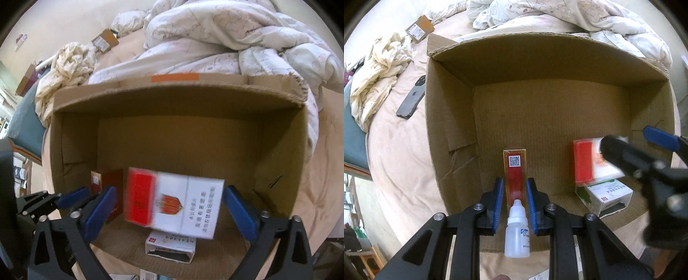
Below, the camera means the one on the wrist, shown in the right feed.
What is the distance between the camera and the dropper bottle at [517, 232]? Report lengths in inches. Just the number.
3.2
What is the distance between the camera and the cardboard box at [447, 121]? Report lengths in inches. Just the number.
4.2
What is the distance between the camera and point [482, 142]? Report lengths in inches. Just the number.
6.6
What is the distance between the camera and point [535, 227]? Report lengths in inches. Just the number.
2.5
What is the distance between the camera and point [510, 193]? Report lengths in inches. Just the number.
4.9
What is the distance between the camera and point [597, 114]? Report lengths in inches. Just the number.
6.3
